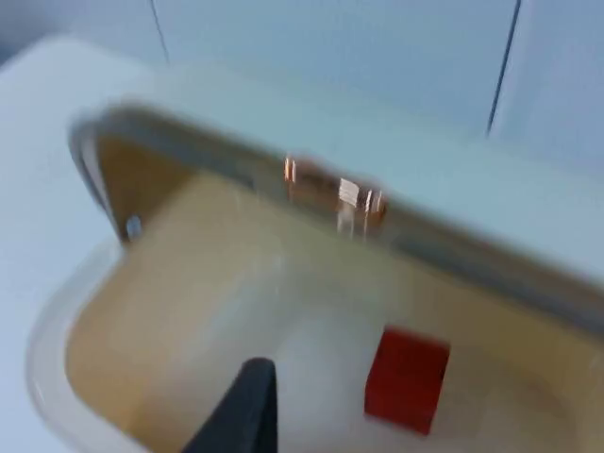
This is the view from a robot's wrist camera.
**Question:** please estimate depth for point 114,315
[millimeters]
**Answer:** 372 mm, roughly.

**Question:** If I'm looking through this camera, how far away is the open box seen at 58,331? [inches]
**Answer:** I'd estimate 13.9 in.

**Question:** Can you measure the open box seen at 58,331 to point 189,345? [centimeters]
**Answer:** Around 12.4 cm, point to point.

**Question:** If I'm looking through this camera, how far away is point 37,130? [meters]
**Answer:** Around 0.679 m.

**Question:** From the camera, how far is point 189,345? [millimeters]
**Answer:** The camera is 458 mm from point 189,345.

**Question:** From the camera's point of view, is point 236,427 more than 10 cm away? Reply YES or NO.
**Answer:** NO

